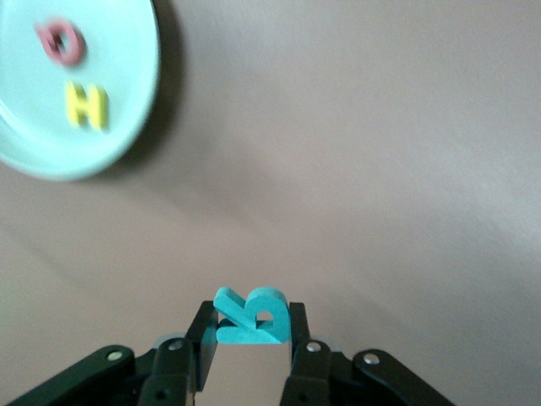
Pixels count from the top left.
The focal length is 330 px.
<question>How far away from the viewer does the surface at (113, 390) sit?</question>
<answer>10.3 cm</answer>
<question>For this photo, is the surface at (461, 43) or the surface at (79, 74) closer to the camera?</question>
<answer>The surface at (461, 43)</answer>
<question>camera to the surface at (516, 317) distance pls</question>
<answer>24.9 cm</answer>
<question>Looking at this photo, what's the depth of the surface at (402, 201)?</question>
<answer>24.3 cm</answer>
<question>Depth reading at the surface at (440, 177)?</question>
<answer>23.4 cm</answer>
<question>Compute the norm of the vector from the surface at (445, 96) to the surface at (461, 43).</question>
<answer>3.4 cm</answer>
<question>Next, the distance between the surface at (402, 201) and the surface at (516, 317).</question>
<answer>12.6 cm</answer>
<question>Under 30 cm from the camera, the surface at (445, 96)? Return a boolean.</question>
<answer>True</answer>
